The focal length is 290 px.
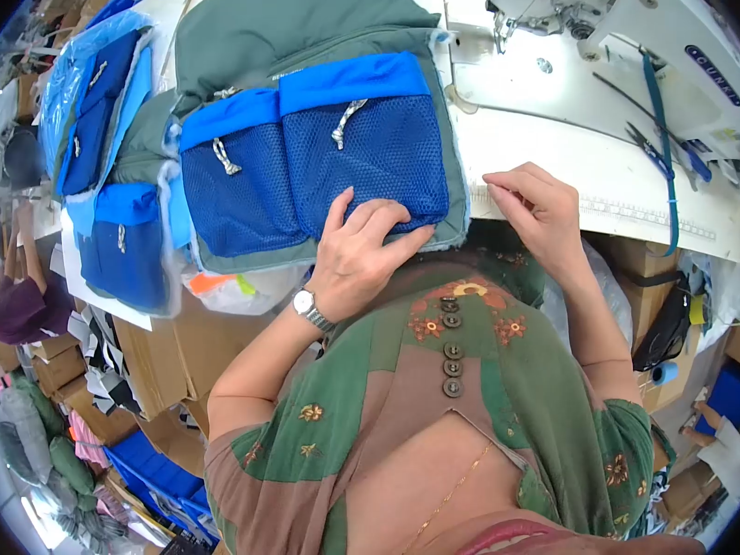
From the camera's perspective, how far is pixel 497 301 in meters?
0.231

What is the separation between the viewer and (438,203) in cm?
26.3

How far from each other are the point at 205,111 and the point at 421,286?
0.336 metres

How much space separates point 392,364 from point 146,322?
1.414 feet

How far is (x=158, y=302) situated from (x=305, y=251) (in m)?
0.262

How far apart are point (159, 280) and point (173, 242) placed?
0.068 m

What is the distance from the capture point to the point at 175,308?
1.180 feet

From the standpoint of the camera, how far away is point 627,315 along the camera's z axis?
0.464 metres

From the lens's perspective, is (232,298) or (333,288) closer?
(333,288)

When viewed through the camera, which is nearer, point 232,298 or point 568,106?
point 568,106

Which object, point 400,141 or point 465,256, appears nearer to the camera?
point 400,141

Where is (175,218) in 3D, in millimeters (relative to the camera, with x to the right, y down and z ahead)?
(-262, -79, 314)

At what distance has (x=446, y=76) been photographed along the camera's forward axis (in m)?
0.240

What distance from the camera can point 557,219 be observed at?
19.0 cm

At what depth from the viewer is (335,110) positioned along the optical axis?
24.0cm

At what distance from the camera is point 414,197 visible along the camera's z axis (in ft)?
0.863

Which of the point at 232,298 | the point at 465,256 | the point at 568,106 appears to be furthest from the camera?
the point at 232,298

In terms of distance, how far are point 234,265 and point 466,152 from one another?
0.295 m

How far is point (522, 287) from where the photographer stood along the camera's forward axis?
41.6 centimetres

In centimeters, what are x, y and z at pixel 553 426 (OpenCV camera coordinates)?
(13.0, 10.6, 15.1)

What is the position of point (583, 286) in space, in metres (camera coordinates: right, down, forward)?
(0.206, 0.010, 0.219)

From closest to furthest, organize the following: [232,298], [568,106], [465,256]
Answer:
[568,106], [465,256], [232,298]

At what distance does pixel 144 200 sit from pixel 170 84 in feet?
0.604
